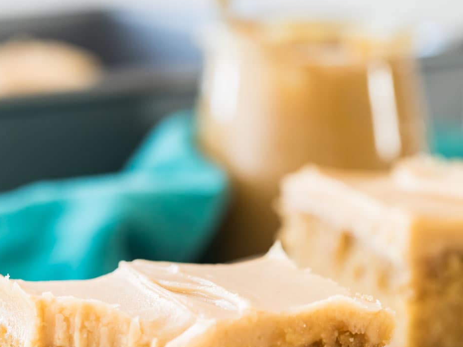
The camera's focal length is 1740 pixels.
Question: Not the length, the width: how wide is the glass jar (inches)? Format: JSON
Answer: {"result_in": 3.0}

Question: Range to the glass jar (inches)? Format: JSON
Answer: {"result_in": 22.7}

